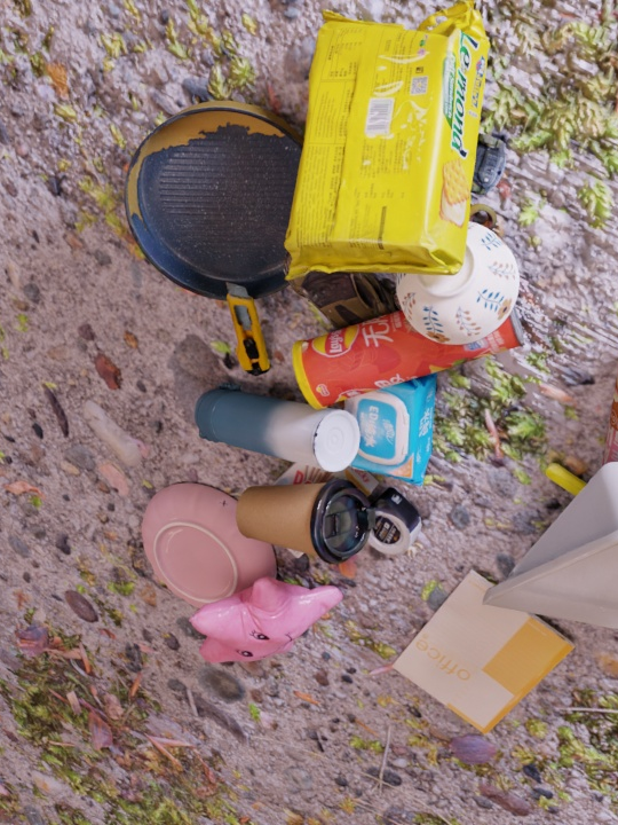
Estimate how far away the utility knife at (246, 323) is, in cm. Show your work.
Edges: (234, 284), (257, 375)
Actual size across the view ~ 9.9 cm
Size in pixels = sqrt((257 - 234)**2 + (375 - 284)**2) = 94 px
Focal length ~ 1050 px
Depth = focal length * actual size / size in pixels = 1050 * 9.9 / 94 = 110.6 cm
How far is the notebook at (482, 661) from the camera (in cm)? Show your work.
Edges: (536, 616), (457, 715)
Actual size across the view ~ 14.9 cm
Size in pixels = sqrt((536 - 457)**2 + (715 - 616)**2) = 127 px
Depth = focal length * actual size / size in pixels = 1050 * 14.9 / 127 = 123.2 cm
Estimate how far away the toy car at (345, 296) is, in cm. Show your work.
Edges: (292, 285), (394, 287)
Actual size across the view ~ 10.0 cm
Size in pixels = sqrt((394 - 292)**2 + (287 - 285)**2) = 102 px
Depth = focal length * actual size / size in pixels = 1050 * 10.0 / 102 = 102.9 cm
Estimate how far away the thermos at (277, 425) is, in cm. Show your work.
Edges: (196, 404), (359, 447)
Actual size across the view ~ 18.1 cm
Size in pixels = sqrt((359 - 196)**2 + (447 - 404)**2) = 169 px
Depth = focal length * actual size / size in pixels = 1050 * 18.1 / 169 = 112.5 cm
